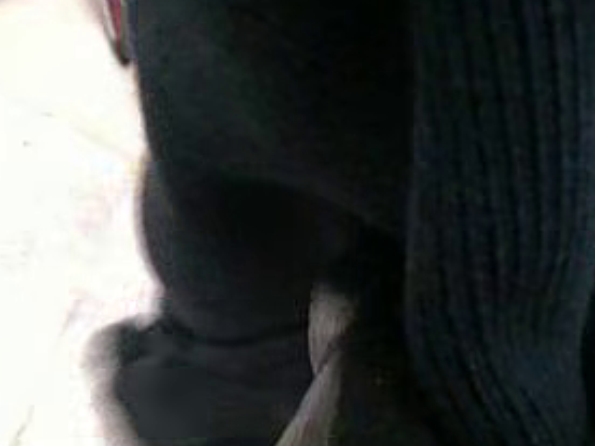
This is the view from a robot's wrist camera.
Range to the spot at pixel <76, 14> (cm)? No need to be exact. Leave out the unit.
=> 104
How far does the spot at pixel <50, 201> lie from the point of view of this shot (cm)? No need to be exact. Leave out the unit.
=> 90
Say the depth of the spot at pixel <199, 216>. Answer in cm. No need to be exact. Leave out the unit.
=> 11
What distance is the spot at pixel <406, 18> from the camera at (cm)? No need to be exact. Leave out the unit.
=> 6
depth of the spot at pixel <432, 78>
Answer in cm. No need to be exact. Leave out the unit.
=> 6
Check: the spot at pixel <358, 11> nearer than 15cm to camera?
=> yes
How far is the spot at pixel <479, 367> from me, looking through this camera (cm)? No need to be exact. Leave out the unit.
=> 6
